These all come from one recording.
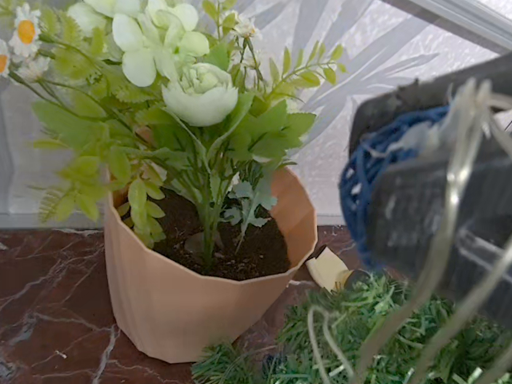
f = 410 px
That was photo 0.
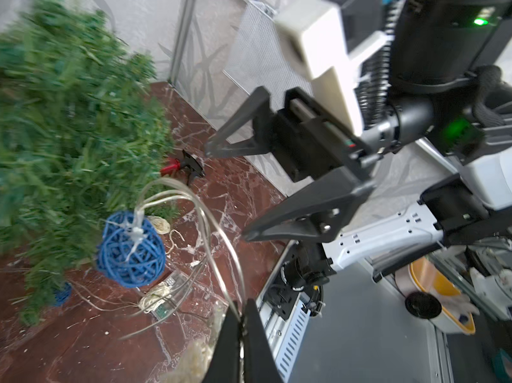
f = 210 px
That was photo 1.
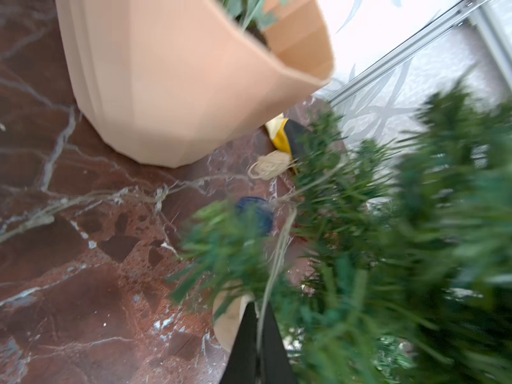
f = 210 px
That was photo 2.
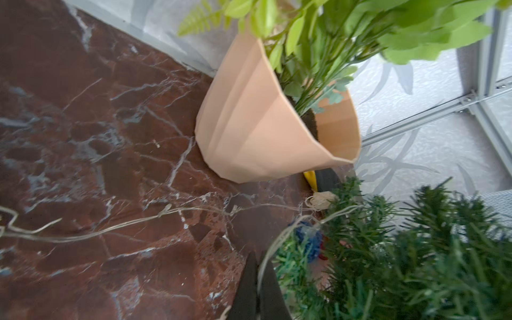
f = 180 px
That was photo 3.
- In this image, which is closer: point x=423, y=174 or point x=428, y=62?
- point x=428, y=62
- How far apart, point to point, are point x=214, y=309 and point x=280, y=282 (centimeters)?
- 13.0cm
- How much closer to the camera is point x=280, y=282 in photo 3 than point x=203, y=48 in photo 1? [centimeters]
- 60.4cm
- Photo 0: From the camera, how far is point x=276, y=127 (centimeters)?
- 33.9cm
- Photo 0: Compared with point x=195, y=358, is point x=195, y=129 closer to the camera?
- yes
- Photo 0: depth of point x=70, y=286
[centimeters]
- 51.6cm
